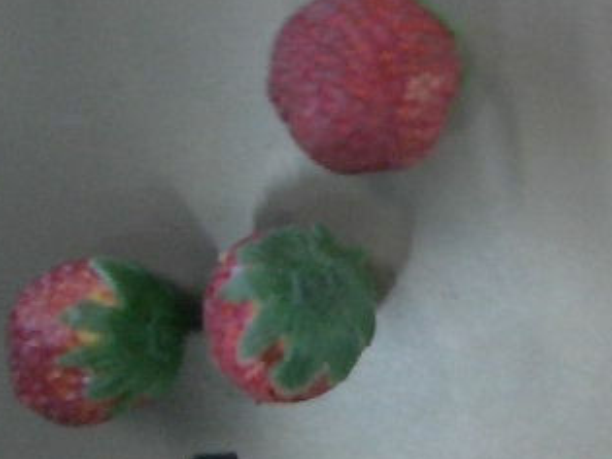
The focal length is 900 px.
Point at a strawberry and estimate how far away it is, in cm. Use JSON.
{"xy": [364, 84], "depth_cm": 13.6}
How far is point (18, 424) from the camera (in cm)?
19.3
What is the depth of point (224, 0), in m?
0.167
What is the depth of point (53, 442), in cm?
19.4
